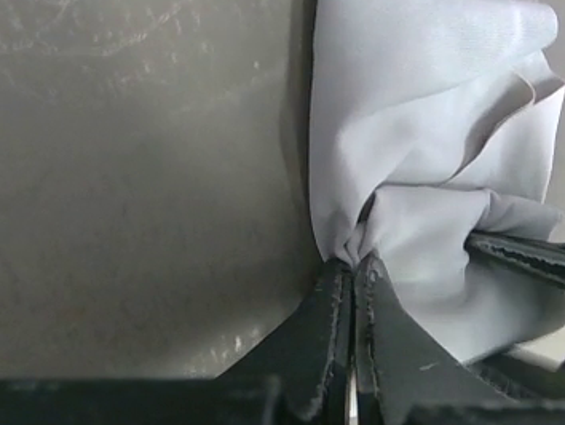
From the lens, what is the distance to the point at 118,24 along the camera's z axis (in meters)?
0.101

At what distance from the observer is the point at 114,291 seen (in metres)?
0.115

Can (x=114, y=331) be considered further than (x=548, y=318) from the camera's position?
No

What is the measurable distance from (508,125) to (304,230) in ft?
0.229

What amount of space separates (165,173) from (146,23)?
1.04 inches

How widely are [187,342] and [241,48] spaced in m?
0.059

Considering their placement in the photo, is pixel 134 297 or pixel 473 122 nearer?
pixel 134 297

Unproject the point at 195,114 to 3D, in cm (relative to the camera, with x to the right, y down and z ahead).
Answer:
(-1.6, -1.8, 11.5)

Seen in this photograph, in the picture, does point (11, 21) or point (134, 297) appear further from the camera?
point (134, 297)

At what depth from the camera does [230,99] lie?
119mm

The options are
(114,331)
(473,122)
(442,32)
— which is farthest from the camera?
(473,122)

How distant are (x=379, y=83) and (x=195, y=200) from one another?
0.152 feet

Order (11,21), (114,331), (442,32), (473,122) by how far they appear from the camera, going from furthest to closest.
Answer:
(473,122) > (442,32) > (114,331) > (11,21)

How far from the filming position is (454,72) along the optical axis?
0.477 ft

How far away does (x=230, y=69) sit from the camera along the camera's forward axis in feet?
0.382

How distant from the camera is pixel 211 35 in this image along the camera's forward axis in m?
0.112

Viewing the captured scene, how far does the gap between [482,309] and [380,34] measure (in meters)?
0.084

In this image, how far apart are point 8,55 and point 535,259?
127mm

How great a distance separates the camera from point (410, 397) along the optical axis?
7.1cm

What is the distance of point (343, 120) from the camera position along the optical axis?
5.16 inches

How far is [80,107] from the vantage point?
101 millimetres

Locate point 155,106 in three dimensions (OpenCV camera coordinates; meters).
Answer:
(-0.022, -0.018, 0.109)

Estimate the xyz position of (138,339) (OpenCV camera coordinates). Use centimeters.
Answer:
(-2.7, 2.4, 12.2)
